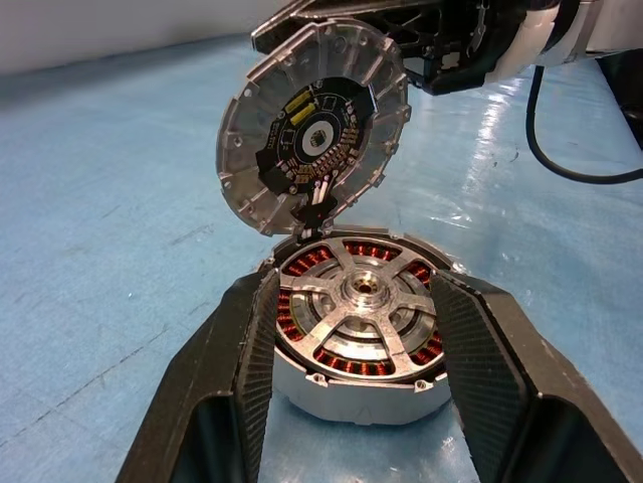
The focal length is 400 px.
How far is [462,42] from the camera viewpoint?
156 millimetres

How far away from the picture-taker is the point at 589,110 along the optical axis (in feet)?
1.586

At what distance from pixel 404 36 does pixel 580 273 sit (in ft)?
0.581

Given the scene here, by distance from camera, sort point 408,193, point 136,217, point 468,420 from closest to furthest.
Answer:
1. point 468,420
2. point 136,217
3. point 408,193

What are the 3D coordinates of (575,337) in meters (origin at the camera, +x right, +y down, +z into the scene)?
(0.126, 0.046, 0.193)

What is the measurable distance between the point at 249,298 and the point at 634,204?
336 mm

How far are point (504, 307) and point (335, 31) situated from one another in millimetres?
94

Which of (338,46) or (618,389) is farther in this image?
(618,389)

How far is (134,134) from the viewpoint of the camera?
35.1cm

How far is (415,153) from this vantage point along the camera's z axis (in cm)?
35.4

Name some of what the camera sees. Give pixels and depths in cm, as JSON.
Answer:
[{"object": "spoked rotor", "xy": [361, 315], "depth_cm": 15.3}, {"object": "motor housing", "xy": [354, 386], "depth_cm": 13.1}]

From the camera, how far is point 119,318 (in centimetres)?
18.5

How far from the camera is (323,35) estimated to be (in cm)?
11.8

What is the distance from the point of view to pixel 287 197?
0.166 meters

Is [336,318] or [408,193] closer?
[336,318]

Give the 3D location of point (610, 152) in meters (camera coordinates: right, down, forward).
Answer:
(0.283, -0.091, 0.379)

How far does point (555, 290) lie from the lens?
21.8 cm

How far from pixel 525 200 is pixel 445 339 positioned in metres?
0.240
